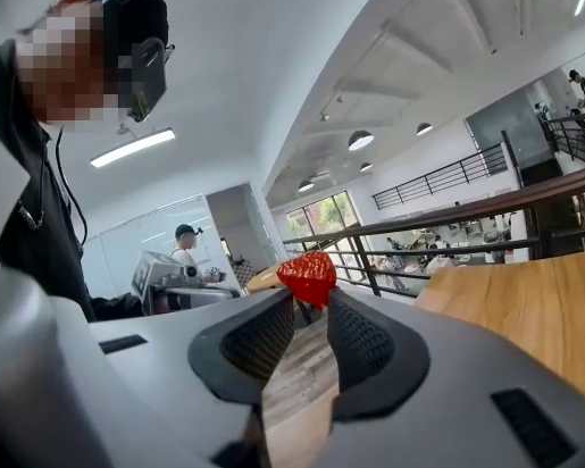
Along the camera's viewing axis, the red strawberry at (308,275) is 4in out.
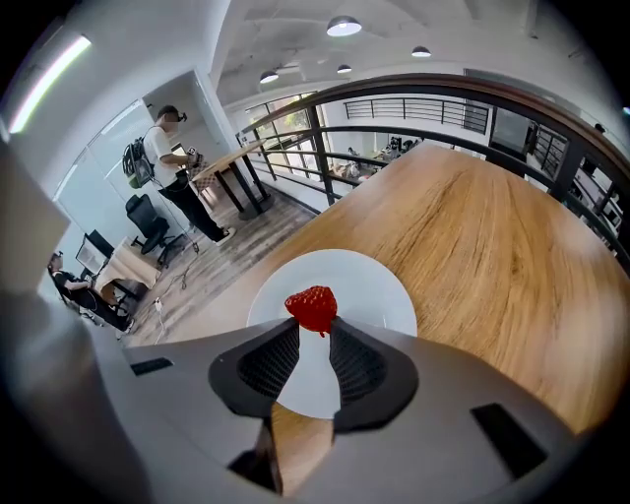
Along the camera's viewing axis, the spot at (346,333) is 3in out.
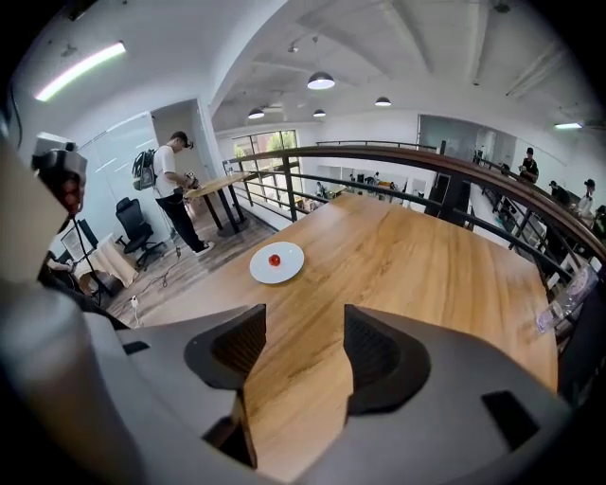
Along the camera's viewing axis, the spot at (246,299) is 12in out.
